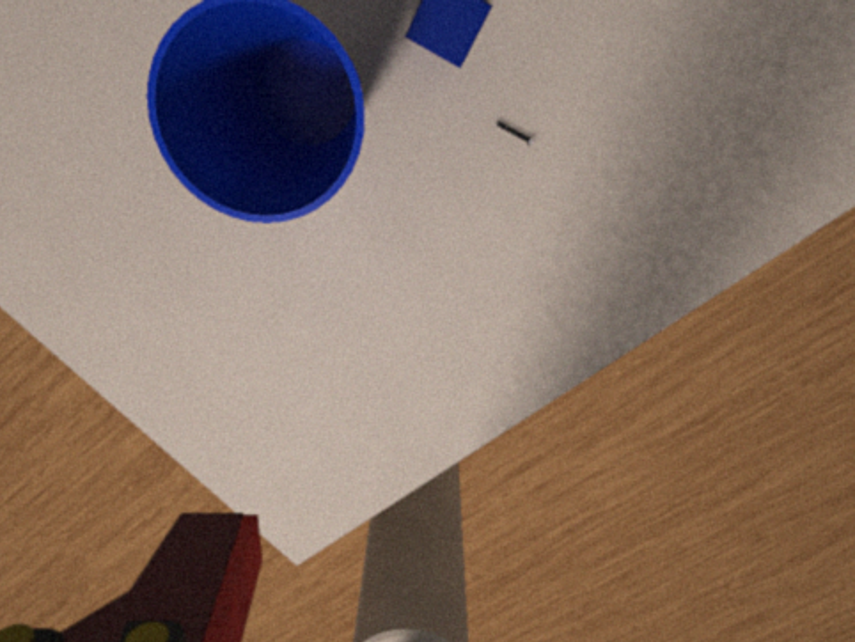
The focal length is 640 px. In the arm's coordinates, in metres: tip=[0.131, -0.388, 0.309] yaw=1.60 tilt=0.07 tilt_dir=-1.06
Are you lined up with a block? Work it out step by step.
Block: at (447, 27)
Spot straight below the gripper: (473, 183)
Error right in the picture ≈ -0.016 m
Error up in the picture ≈ 0.074 m
Picture right, in the arm's axes = (cos(yaw), sin(yaw)) = (cos(1.60), sin(1.60)) = (-0.029, 1.000)
Picture up, in the arm's axes = (-sin(yaw), cos(yaw)) = (-1.000, -0.029)
Move = error right × picture right + error up × picture up = -0.016 × (-0.029, 1.000) + 0.074 × (-1.000, -0.029) = (-0.074, -0.018) m
Target = tip + move = (0.131, -0.388) + (-0.074, -0.018) = (0.057, -0.406) m
Length of the move = √((-0.074)² + (-0.018)²) = 0.076 m
Lined up (within 0.02 m)? 0.076 ≥ 0.02, so no
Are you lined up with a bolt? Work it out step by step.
Bolt: at (517, 133)
Spot straight below the gripper: (473, 183)
Error right in the picture ≈ 0.021 m
Error up in the picture ≈ 0.025 m
Picture right, in the arm's axes = (cos(yaw), sin(yaw)) = (cos(1.60), sin(1.60)) = (-0.029, 1.000)
Picture up, in the arm's axes = (-sin(yaw), cos(yaw)) = (-1.000, -0.029)
Move = error right × picture right + error up × picture up = 0.021 × (-0.029, 1.000) + 0.025 × (-1.000, -0.029) = (-0.026, 0.020) m
Target = tip + move = (0.131, -0.388) + (-0.026, 0.020) = (0.105, -0.368) m
Length of the move = √((-0.026)² + 0.020²) = 0.033 m
Lined up (within 0.02 m)? 0.033 ≥ 0.02, so no
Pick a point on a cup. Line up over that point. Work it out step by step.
Cup: at (256, 109)
Spot straight below the gripper: (473, 183)
Error right in the picture ≈ -0.110 m
Error up in the picture ≈ 0.037 m
Picture right, in the arm's axes = (cos(yaw), sin(yaw)) = (cos(1.60), sin(1.60)) = (-0.029, 1.000)
Picture up, in the arm's axes = (-sin(yaw), cos(yaw)) = (-1.000, -0.029)
Move = error right × picture right + error up × picture up = -0.110 × (-0.029, 1.000) + 0.037 × (-1.000, -0.029) = (-0.034, -0.111) m
Target = tip + move = (0.131, -0.388) + (-0.034, -0.111) = (0.097, -0.499) m
Length of the move = √((-0.034)² + (-0.111)²) = 0.116 m
Already lined up (within 0.02 m)? 0.116 ≥ 0.02, so no
